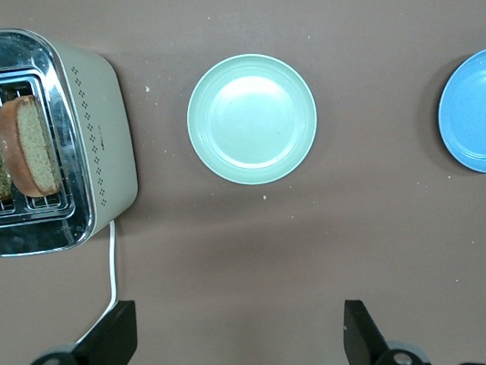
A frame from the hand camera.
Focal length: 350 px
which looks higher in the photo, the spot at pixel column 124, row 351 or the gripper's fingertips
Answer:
The gripper's fingertips.
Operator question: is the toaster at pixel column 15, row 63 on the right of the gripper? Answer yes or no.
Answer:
No.
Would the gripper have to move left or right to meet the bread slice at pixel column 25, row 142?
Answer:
Left.
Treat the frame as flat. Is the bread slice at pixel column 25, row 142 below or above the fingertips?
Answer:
Above.
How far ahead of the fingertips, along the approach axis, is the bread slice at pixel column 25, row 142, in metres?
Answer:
0.19 m.
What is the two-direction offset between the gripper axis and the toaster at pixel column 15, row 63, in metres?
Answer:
Left by 0.25 m, then up by 0.16 m.
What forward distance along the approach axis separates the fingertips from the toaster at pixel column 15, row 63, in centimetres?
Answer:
21 cm.
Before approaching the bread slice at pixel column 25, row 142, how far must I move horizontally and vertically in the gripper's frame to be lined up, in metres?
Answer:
Left by 0.22 m, then up by 0.08 m.
